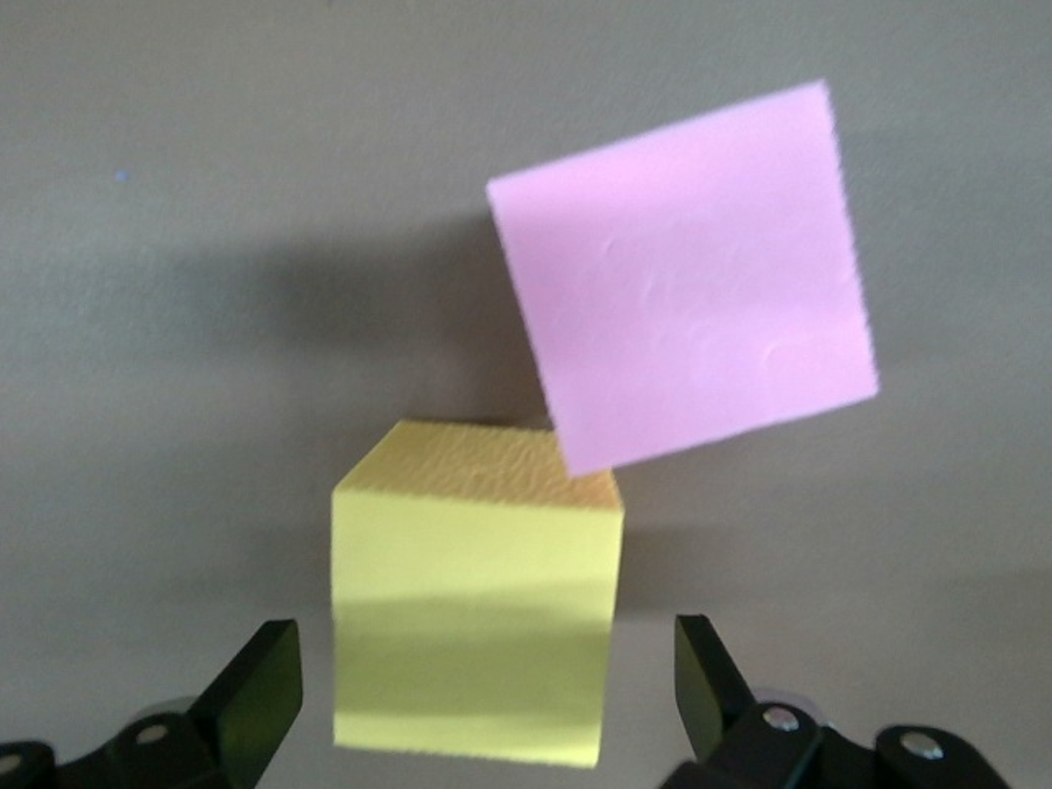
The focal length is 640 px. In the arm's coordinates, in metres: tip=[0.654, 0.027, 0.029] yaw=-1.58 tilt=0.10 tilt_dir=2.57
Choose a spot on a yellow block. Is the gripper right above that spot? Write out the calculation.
Yellow block: at (475, 617)
Going straight down, the gripper lands at: (488, 628)
Gap right in the image ≈ 0.001 m
Gap up in the image ≈ 0.019 m
Image right, in the arm's axes = (cos(yaw), sin(yaw)) = (cos(-1.58), sin(-1.58)) = (-0.009, -1.000)
Image up, in the arm's axes = (-sin(yaw), cos(yaw)) = (1.000, -0.009)
Move = gap right × image right + gap up × image up = 0.001 × (-0.009, -1.000) + 0.019 × (1.000, -0.009) = (0.019, -0.001) m
Target = tip + move = (0.654, 0.027) + (0.019, -0.001) = (0.673, 0.026) m
Distance to move = √(0.019² + (-0.001)²) = 0.019 m
Lined up (within 0.02 m)? 0.019 < 0.02, so yes
